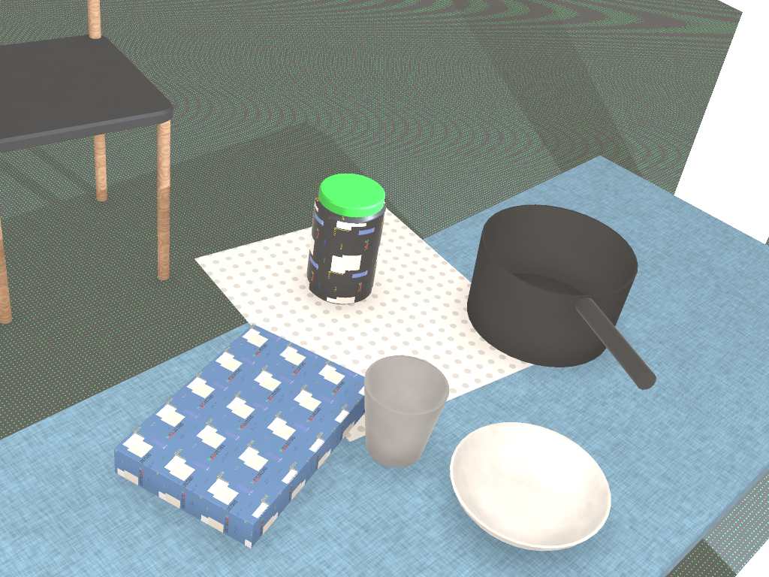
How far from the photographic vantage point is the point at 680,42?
4.120 metres

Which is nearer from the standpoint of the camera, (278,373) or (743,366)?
(278,373)

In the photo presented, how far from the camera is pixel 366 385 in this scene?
3.303ft

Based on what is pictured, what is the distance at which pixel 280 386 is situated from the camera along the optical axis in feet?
3.508

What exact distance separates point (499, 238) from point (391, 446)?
1.298ft

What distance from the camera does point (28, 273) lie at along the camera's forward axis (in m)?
2.311

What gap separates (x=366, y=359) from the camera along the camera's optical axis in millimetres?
1180

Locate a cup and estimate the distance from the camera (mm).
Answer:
(405,394), 1073 mm

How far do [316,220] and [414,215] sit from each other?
1562 mm

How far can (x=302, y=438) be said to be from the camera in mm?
1012

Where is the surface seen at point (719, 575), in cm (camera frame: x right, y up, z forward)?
(65.0, -55.5, 188.0)

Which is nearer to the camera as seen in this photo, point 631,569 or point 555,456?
point 631,569

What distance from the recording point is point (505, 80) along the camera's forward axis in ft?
11.703

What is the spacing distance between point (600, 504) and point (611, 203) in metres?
0.678

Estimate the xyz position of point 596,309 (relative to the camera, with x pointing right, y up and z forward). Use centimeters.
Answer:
(24.6, -2.4, 112.4)

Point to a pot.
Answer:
[559,267]

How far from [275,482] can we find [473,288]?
16.33 inches

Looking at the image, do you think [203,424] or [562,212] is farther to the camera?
[562,212]

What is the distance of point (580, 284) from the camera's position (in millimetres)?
1345
